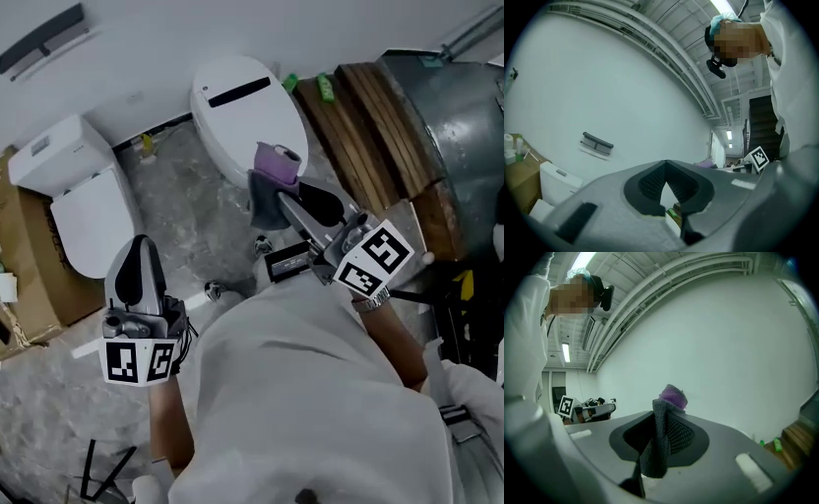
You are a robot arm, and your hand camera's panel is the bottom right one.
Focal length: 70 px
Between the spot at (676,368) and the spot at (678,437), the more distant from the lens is the spot at (676,368).
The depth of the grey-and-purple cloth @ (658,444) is 0.089 metres.
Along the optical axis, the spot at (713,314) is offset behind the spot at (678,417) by 0.524 metres.
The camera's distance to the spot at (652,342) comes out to 1.093 metres.
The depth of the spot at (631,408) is 1.443 metres.
